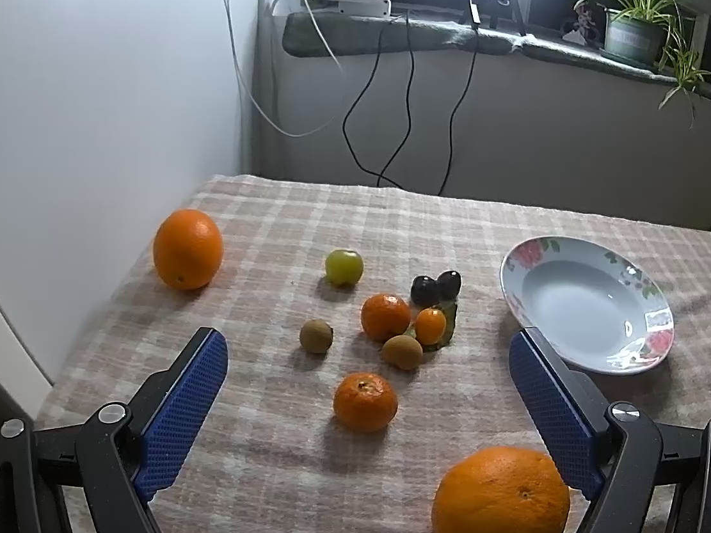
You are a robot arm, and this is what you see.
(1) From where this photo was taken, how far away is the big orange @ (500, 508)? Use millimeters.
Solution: 134 millimeters.
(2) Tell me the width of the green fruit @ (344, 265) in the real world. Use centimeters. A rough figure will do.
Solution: 3 centimeters.
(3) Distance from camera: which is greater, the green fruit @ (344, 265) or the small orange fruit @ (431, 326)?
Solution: The green fruit.
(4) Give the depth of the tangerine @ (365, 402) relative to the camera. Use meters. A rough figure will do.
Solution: 0.22 meters.
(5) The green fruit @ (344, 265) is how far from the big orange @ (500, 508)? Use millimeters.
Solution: 235 millimeters.
